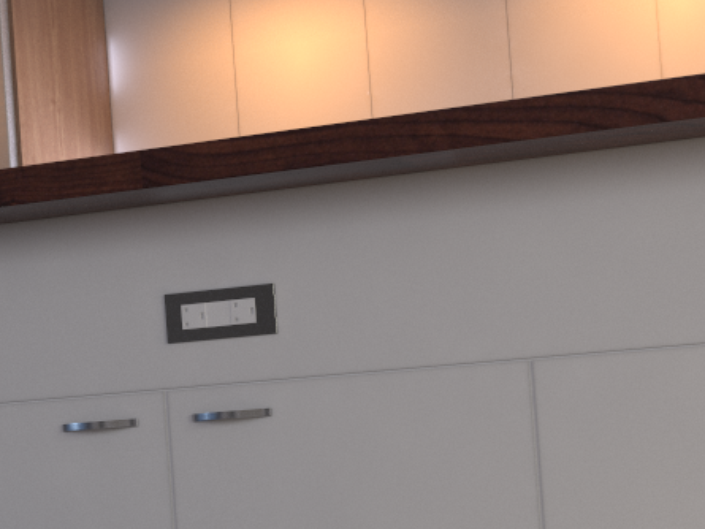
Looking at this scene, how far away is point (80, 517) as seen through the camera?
1.98m

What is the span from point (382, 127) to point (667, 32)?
289 cm

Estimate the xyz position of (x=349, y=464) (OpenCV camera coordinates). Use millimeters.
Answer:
(-5, 263, 1840)

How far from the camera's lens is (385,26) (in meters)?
4.76

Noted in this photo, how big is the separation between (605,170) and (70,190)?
693mm

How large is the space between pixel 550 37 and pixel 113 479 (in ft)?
9.65

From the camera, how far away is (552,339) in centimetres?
175

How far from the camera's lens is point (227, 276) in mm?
1929

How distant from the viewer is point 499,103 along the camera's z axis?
5.52ft

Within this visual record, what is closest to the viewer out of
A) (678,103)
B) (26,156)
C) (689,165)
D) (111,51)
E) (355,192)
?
(678,103)

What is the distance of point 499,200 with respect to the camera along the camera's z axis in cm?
180

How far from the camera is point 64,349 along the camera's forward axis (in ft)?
6.60

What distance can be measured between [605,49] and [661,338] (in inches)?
115

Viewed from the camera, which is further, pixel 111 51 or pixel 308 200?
pixel 111 51

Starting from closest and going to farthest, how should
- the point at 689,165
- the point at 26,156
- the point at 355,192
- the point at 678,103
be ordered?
the point at 678,103 → the point at 689,165 → the point at 355,192 → the point at 26,156

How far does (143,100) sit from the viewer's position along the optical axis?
5078 millimetres

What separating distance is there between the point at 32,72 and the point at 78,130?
282 mm

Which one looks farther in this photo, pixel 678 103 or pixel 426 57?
pixel 426 57

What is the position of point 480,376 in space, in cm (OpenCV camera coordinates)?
(16, 14, 178)

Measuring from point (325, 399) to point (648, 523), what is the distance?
46 centimetres

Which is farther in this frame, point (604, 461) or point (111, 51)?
point (111, 51)

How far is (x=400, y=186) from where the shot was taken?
1.85 metres

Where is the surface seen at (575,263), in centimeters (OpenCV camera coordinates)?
(28, 0, 175)
